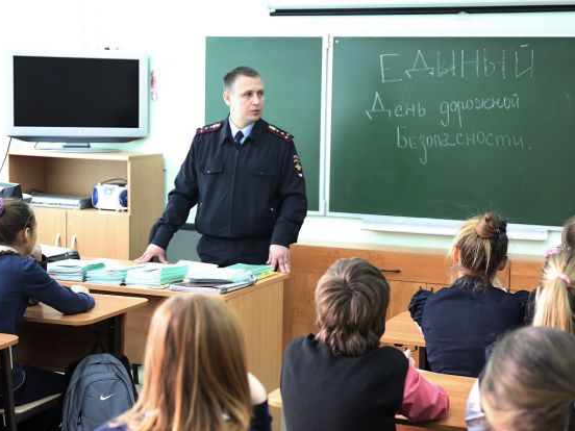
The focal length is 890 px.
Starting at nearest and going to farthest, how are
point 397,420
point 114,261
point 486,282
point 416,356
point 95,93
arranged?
1. point 397,420
2. point 486,282
3. point 416,356
4. point 114,261
5. point 95,93

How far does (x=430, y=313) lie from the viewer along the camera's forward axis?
3.03m

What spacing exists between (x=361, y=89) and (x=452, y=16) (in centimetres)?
72

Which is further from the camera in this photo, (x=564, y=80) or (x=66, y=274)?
(x=564, y=80)

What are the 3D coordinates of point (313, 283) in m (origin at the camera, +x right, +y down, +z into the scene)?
(0.16, 0.43, 5.64)

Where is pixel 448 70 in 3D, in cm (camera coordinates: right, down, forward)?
(99, -90, 549)

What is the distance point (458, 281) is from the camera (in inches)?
121

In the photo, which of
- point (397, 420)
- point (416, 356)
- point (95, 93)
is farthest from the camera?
point (95, 93)

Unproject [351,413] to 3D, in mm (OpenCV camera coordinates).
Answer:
(168, 520, 2334)

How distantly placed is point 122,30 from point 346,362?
4.62 metres

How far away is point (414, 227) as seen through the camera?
18.6 feet

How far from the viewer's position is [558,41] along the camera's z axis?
5261mm

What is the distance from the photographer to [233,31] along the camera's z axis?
6.05m

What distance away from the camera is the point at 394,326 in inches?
144

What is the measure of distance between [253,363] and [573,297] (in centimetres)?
211

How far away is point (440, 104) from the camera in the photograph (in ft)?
18.1

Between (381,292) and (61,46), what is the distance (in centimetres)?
486

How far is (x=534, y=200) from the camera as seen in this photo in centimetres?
542

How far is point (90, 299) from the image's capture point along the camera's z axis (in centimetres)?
368

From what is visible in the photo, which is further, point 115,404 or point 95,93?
point 95,93

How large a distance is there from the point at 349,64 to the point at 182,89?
4.14ft

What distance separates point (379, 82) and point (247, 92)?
130 centimetres

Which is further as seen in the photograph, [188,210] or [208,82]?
[208,82]
